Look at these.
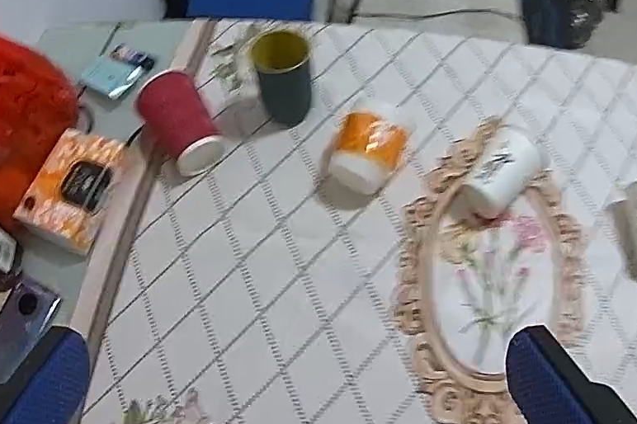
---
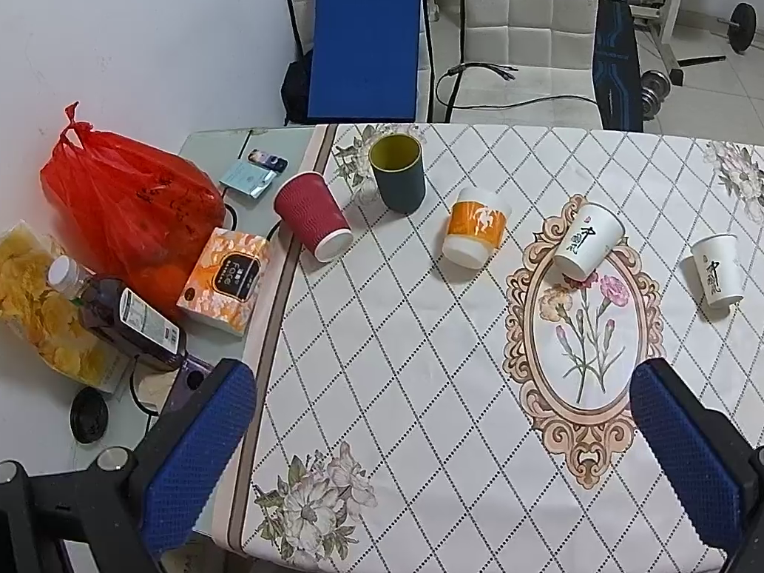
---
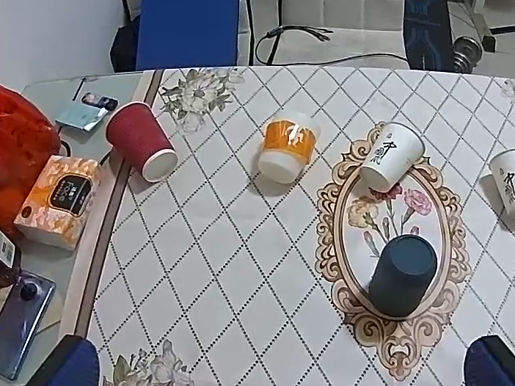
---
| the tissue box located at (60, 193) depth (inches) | 23.5 |
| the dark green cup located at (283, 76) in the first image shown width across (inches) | 2.4 |
